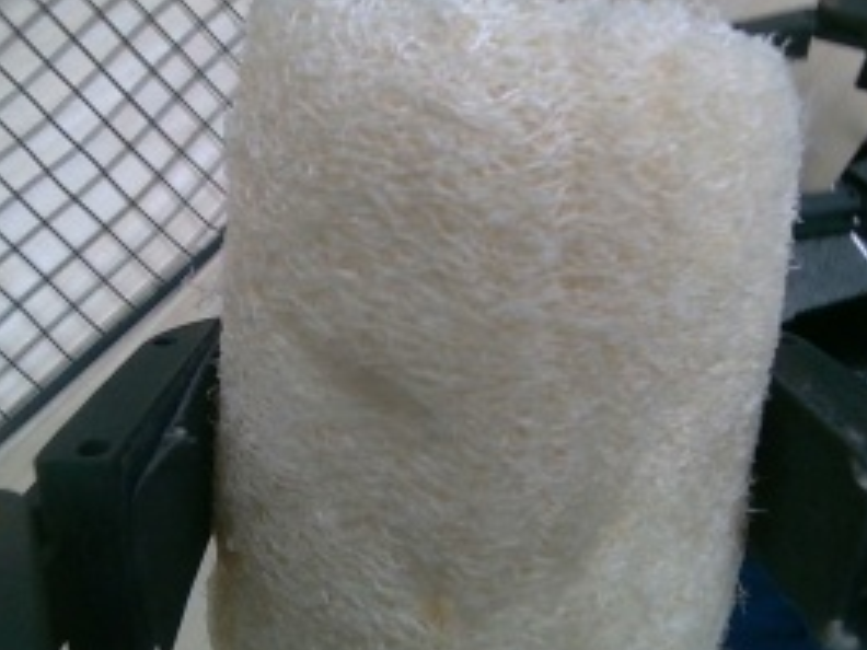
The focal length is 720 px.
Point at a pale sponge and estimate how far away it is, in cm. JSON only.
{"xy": [517, 146], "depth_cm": 5.8}
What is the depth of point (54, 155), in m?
0.24
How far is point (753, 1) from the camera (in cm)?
38.2
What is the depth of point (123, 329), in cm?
24.4
